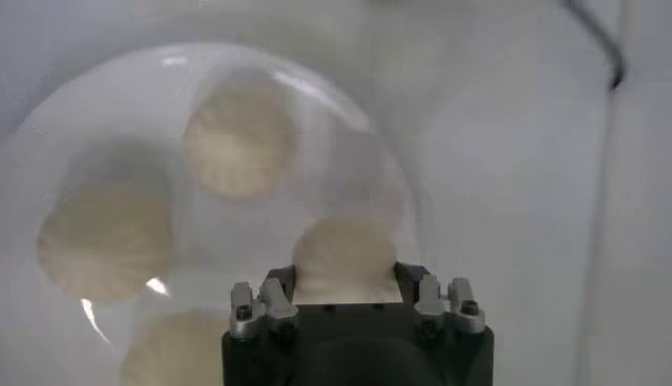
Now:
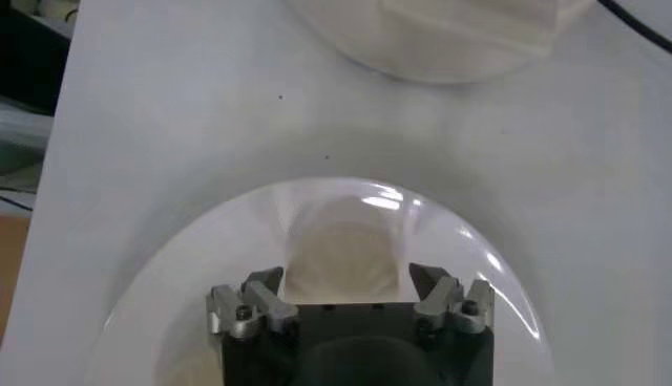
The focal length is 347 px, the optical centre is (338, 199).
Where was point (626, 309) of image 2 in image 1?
[489, 206]
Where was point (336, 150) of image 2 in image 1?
[249, 33]
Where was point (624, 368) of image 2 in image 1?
[480, 252]
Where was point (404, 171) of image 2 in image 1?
[311, 62]
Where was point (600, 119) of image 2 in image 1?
[493, 44]
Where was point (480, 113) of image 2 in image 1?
[387, 21]
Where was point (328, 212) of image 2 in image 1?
[231, 80]
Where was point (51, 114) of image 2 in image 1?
out of view
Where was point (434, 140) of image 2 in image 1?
[342, 38]
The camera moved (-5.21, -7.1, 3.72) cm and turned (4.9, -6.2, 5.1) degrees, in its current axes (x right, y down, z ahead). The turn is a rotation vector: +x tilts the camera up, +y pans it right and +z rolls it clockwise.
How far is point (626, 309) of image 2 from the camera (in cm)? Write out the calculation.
Same point in image 1: (489, 206)
Lens distortion: small
Corrected for the turn = (489, 206) rotated by (-4.9, 6.2, -5.1) degrees = (538, 221)
Shift in x = 538 − 626 = -88 px
Pixels from centre = 538 − 338 = 200 px
Depth = (focal length × move right − pixels from centre × move ahead) ÷ shift = (347 × (-5.21) − 200 × 3.72) ÷ (-88) = (-1807.87 − 744) ÷ (-88) = -2551.87 ÷ (-88) = 29.0 cm
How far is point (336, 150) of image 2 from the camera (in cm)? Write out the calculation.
Same point in image 1: (249, 33)
Lens distortion: small
Corrected for the turn = (249, 33) rotated by (-4.9, 6.2, -5.1) degrees = (278, 78)
Shift in y = 78 − 150 = -72 px
Pixels from centre = 78 − 199 = -121 px
Depth = (focal length × move down − pixels from centre × move ahead) ÷ shift = (347 × (-7.1) − (-121) × 3.72) ÷ (-72) = (-2463.7 − (-450.12)) ÷ (-72) = -2013.58 ÷ (-72) = 28.0 cm
